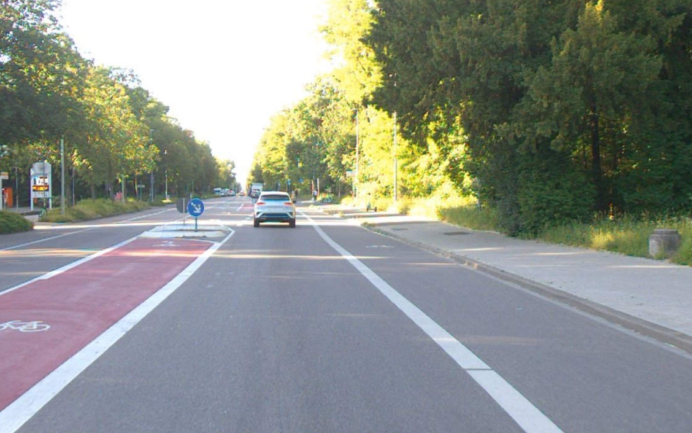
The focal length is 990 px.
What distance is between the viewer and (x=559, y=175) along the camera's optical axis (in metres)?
28.0

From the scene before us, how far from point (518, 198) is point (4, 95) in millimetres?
22898

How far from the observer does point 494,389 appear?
769 cm

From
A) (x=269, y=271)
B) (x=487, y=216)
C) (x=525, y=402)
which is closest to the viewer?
(x=525, y=402)

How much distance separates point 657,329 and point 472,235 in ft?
60.4

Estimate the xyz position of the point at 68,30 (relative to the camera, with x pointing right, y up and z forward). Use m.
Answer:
(-12.41, 7.90, 43.83)

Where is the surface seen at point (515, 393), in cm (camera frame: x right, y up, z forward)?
(129, -128, 761)

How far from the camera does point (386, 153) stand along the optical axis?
7400 centimetres

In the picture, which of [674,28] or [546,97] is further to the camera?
[674,28]

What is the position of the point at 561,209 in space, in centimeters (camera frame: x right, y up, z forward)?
(583, 19, 2699)

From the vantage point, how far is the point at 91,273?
1832 centimetres

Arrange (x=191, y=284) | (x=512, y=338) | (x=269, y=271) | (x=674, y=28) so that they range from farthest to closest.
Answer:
(x=674, y=28)
(x=269, y=271)
(x=191, y=284)
(x=512, y=338)

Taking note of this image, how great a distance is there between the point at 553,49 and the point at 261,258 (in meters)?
8.48

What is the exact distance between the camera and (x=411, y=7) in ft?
84.0

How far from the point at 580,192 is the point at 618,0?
17.3 feet

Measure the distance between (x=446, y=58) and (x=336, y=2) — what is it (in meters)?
54.1

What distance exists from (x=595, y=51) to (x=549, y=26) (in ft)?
5.86

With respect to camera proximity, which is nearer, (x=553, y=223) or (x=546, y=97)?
(x=546, y=97)

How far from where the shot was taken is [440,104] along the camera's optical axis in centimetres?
2982

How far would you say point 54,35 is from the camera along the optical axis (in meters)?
41.4

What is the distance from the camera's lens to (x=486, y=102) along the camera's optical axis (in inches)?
1005

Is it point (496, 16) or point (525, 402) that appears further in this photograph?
point (496, 16)

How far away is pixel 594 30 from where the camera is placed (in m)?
23.2
